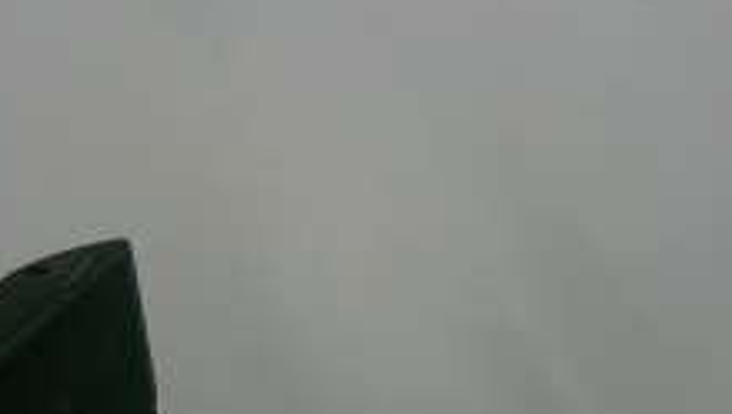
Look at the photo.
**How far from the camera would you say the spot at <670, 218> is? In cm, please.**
About 20.5 centimeters

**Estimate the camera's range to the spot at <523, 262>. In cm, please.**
About 20.8 centimeters

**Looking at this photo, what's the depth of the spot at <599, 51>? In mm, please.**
About 230 millimeters

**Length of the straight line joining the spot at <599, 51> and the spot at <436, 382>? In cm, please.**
About 11.7 centimeters

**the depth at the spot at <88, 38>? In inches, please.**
About 10.4 inches

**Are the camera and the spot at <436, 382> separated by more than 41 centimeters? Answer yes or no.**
No

